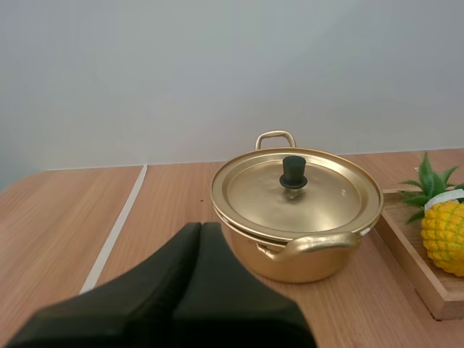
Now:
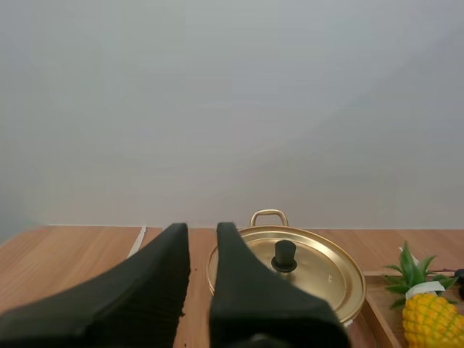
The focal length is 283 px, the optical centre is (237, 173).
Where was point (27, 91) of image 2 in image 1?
out of view
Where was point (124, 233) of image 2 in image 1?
[125, 173]
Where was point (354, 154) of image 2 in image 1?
[367, 68]
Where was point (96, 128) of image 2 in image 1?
[78, 58]
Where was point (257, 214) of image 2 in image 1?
[261, 137]
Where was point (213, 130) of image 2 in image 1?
[207, 50]
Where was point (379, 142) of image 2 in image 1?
[395, 51]
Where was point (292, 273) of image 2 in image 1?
[302, 189]
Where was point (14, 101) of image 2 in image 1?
out of view
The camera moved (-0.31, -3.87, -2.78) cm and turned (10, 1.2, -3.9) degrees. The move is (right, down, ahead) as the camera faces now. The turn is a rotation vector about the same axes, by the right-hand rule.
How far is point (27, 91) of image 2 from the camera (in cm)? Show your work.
Same point in image 1: out of view, so can't triangulate
Depth by eye ≈ 43.1 cm
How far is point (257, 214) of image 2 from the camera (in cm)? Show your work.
Same point in image 1: (261, 137)
Lens distortion: small
With the camera's turn undone = (261, 137) rotated by (-10, -1.2, 3.9) degrees = (256, 188)
Shift in y = 188 - 214 = -26 px
Pixels from centre = 188 - 173 = 15 px
Depth = (focal length · move down - pixels from centre · move ahead) / shift = (283 · (-3.87) - 15 · (-2.78)) / (-26) = (-1095.21 - (-41.7)) / (-26) = -1053.51 / (-26) = 40.5 cm
